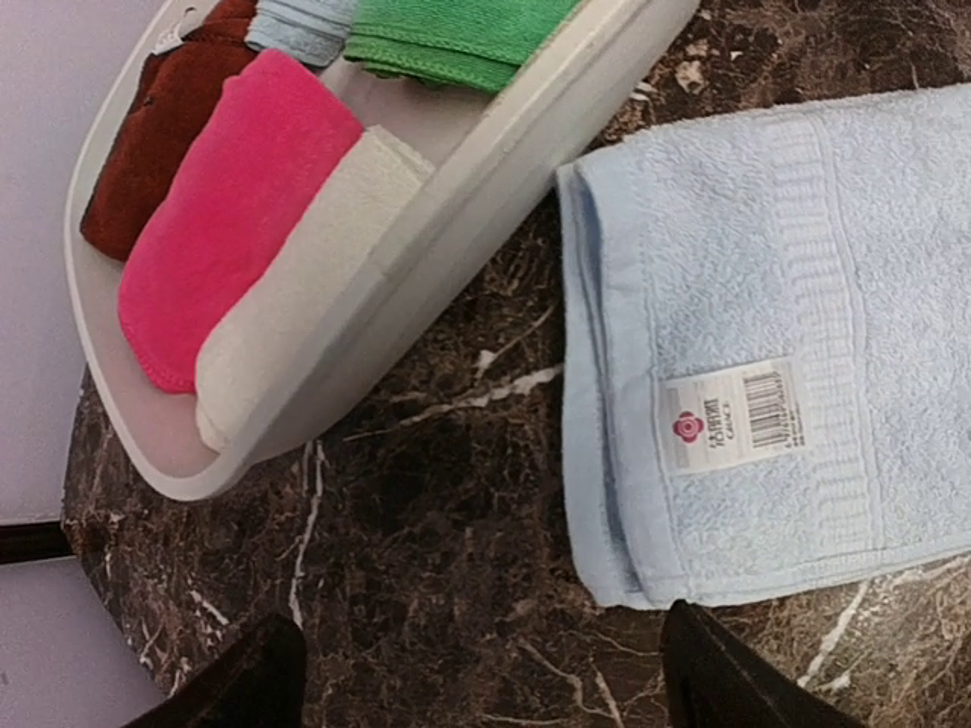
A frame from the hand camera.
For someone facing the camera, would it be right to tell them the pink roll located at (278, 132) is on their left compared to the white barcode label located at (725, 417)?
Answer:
no
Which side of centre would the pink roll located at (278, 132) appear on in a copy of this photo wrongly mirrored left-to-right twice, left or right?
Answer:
left
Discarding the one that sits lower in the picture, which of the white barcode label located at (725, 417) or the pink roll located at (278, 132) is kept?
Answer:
the pink roll
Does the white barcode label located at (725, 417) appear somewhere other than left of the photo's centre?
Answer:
yes
